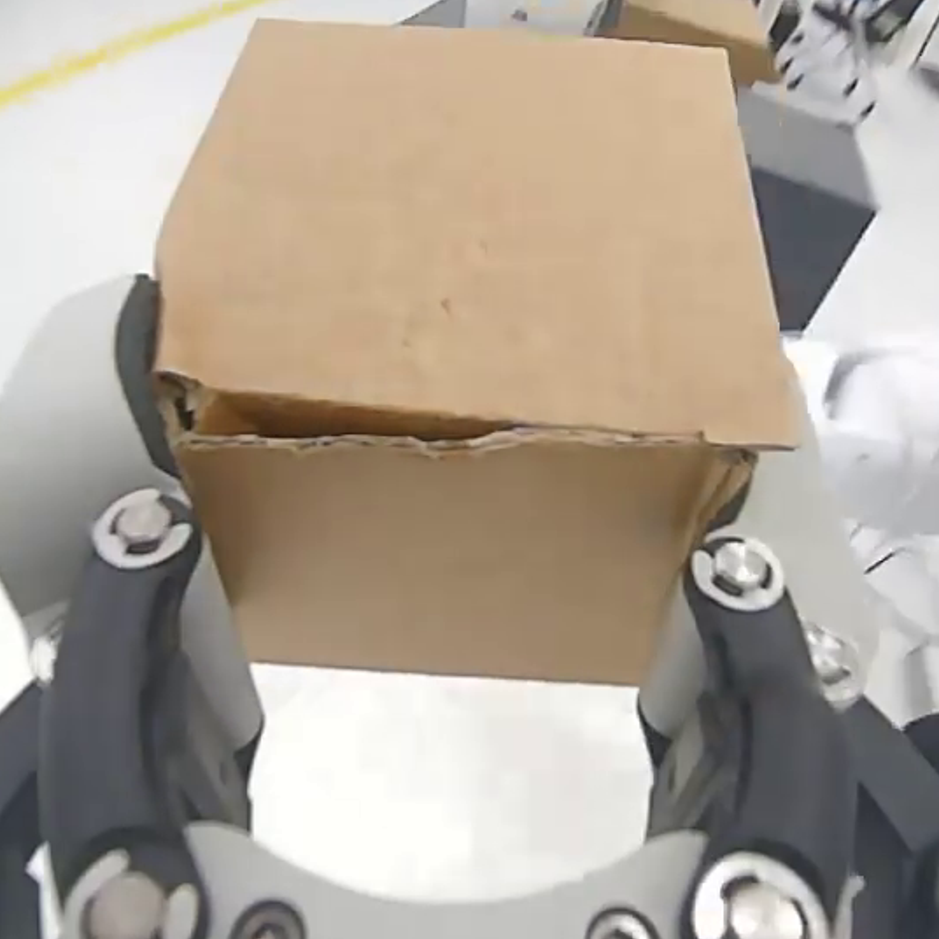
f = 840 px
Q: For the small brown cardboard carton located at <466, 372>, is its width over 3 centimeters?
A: yes
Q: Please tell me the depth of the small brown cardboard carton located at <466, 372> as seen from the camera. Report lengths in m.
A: approximately 0.095 meters
